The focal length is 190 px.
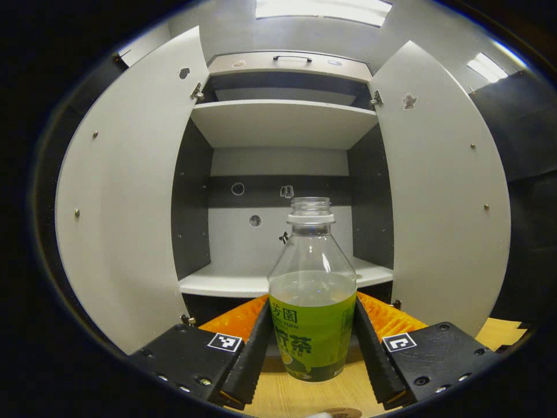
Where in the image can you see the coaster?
(343,413)

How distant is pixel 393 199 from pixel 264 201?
389 millimetres

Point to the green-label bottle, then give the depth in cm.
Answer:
(312, 302), 8.8 cm

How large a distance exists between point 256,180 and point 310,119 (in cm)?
27.8

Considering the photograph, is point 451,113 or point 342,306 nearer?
point 342,306

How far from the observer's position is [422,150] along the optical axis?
0.810 feet

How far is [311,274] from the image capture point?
0.097 metres

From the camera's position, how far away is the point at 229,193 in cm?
60.2

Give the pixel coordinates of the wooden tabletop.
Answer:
[285, 397]

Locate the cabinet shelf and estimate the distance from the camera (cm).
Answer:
(221, 285), 35.3 cm

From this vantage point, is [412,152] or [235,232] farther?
[235,232]

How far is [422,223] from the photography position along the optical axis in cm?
26.2

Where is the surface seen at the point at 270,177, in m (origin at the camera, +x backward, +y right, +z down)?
(-0.616, -0.028, -0.116)

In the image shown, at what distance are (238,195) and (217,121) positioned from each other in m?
0.276

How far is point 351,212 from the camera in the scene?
627 millimetres

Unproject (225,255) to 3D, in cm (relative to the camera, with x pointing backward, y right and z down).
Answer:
(-58.8, -18.1, 16.8)

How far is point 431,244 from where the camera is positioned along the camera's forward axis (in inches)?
9.27

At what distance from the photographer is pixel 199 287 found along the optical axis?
0.331m

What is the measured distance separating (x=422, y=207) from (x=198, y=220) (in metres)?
0.545

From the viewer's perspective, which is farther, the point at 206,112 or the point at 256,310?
the point at 206,112

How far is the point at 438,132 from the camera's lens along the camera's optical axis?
0.195 m
